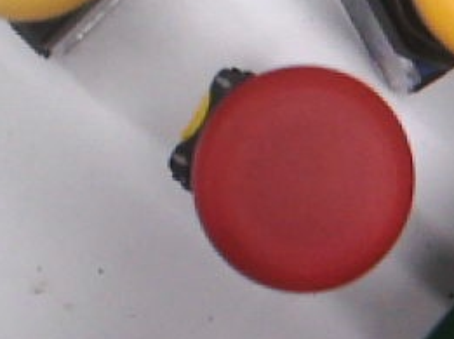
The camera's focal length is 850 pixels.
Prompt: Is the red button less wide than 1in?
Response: Nope.

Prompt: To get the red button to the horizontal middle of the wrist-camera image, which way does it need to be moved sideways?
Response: Left.

